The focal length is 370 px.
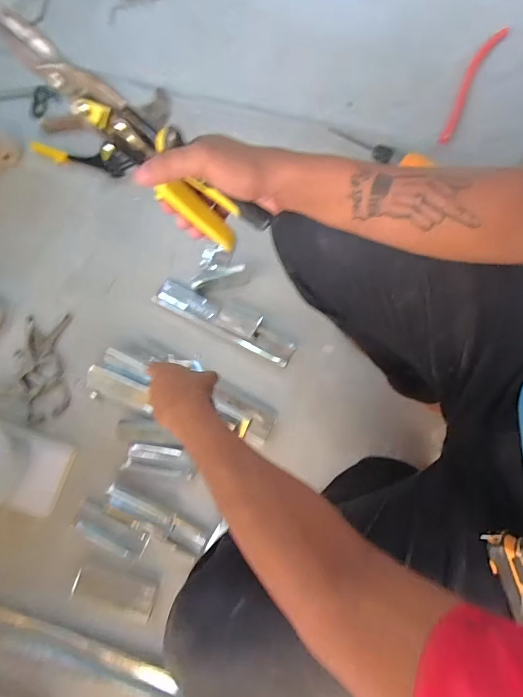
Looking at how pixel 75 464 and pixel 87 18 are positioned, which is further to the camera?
pixel 87 18

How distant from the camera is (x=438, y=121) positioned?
785 mm

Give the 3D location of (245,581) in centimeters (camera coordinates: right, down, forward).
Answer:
(-1.0, 18.2, 30.6)

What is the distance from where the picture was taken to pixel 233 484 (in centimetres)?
31.2

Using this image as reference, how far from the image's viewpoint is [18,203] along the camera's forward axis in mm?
815

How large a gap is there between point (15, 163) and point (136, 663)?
100.2 centimetres

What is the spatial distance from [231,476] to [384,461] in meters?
0.336

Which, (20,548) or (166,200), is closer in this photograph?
(166,200)

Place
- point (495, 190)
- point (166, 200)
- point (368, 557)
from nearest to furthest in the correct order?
point (368, 557), point (495, 190), point (166, 200)

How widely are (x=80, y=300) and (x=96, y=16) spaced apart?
0.773 meters

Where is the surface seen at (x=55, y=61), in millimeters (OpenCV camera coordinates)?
(-151, -213, 266)

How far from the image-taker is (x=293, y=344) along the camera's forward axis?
2.329ft

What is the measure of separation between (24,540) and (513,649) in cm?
77.2

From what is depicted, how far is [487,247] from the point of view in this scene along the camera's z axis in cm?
31.3

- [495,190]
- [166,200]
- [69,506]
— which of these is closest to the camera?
[495,190]

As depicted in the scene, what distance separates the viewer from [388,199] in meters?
0.307

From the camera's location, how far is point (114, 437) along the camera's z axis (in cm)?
73.4

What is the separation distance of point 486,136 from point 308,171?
2.540 feet

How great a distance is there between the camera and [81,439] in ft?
2.453

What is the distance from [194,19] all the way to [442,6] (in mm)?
669

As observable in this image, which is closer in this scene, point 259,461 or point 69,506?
point 259,461

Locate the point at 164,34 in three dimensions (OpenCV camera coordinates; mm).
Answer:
(-267, -882, 979)

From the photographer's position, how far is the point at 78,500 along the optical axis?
28.37 inches
